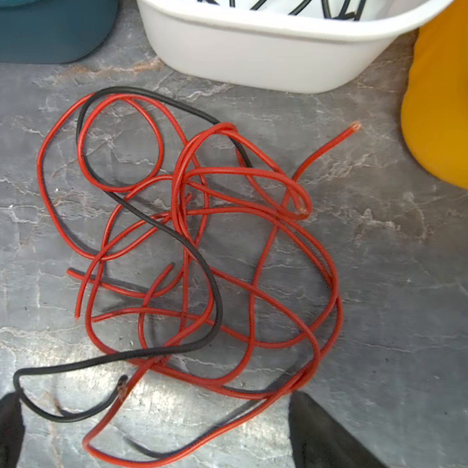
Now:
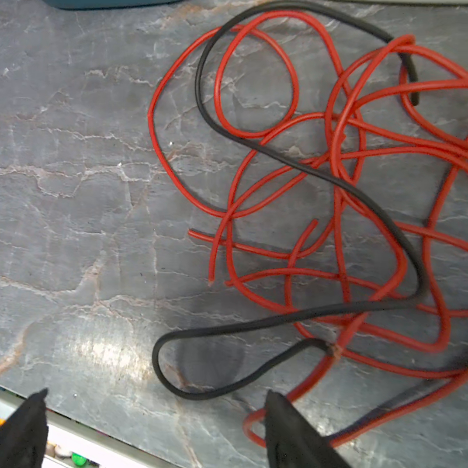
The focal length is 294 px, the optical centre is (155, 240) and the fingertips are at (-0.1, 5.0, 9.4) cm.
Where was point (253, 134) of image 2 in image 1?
[121, 189]
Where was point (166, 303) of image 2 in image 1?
[46, 335]
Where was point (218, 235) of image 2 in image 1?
[87, 277]
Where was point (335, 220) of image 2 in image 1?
[184, 265]
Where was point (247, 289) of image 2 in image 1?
[114, 323]
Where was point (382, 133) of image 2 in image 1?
[219, 196]
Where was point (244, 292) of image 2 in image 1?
[111, 326]
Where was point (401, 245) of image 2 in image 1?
[214, 295]
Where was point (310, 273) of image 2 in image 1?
[160, 312]
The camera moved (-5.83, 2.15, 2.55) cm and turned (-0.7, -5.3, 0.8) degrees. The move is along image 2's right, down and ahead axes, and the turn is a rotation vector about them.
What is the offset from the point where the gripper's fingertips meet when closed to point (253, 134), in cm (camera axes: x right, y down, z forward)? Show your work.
Same point in image 1: (121, 189)
Lens distortion: small
Without the rotation = (121, 189) rotated by (0.7, 5.3, -0.8) degrees = (148, 186)
Parallax in x = 148 - 253 = -105 px
Pixels from centre = 148 - 155 = -7 px
Depth = (focal length * move right - pixels from centre * move ahead) / parallax = (294 * (-5.83) - (-7) * 2.55) / (-105) = (-1714.02 - (-17.85)) / (-105) = -1696.17 / (-105) = 16.2 cm
Right of the camera: about 5.4 cm
Down from the camera: about -5.4 cm
Offset = (right, down, depth) - fingertips = (5.4, -5.4, 16.2) - (-0.1, 5.0, 9.4) = (5.5, -10.4, 6.8) cm
Between the fingers? no
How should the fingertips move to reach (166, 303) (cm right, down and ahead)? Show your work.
Same point in image 1: (46, 335)
Lens distortion: small
Without the rotation = (46, 335) rotated by (0.7, 5.3, -0.8) degrees = (78, 330)
Parallax in x = 78 - 166 = -88 px
Pixels from centre = 78 - 155 = -77 px
Depth = (focal length * move right - pixels from centre * move ahead) / parallax = (294 * (-5.83) - (-77) * 2.55) / (-88) = (-1714.02 - (-196.35)) / (-88) = -1517.67 / (-88) = 17.2 cm
Right of the camera: about 0.7 cm
Down from the camera: about 3.5 cm
Offset = (right, down, depth) - fingertips = (0.7, 3.5, 17.2) - (-0.1, 5.0, 9.4) = (0.8, -1.5, 7.8) cm
Between the fingers? no
